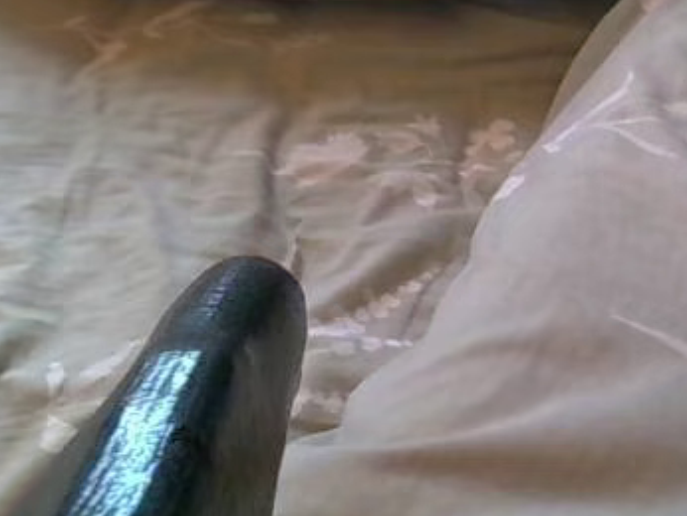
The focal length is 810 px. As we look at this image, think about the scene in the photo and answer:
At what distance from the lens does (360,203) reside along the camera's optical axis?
0.562 meters

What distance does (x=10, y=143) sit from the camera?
1.946 feet

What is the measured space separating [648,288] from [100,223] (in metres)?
0.351

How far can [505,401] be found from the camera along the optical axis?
12.30 inches

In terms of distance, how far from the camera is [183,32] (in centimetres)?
69.1

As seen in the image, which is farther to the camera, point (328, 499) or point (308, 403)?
point (308, 403)

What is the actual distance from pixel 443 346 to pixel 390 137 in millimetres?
290

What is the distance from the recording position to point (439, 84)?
65.4 cm

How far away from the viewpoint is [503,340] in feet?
1.109

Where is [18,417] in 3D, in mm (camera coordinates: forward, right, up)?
(435, -166, -83)

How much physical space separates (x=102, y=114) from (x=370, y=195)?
0.212m

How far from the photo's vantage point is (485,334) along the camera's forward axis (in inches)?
13.55

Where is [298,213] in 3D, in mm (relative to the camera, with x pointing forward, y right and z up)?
(556, -29, 30)

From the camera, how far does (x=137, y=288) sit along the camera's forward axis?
1.634 feet

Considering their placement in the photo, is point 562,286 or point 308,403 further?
point 308,403

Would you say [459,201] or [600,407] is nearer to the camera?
[600,407]

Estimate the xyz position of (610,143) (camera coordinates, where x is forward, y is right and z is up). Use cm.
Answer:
(45.4, 15.7, 6.7)

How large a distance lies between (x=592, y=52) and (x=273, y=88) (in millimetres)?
251

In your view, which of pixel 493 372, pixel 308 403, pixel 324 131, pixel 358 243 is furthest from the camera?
pixel 324 131

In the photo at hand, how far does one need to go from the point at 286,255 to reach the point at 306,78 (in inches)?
7.51

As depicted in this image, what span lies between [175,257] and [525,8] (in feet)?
1.306

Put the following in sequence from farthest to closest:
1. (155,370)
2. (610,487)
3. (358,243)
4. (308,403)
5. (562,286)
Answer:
(358,243) → (308,403) → (562,286) → (610,487) → (155,370)

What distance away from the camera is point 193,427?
6.8 cm
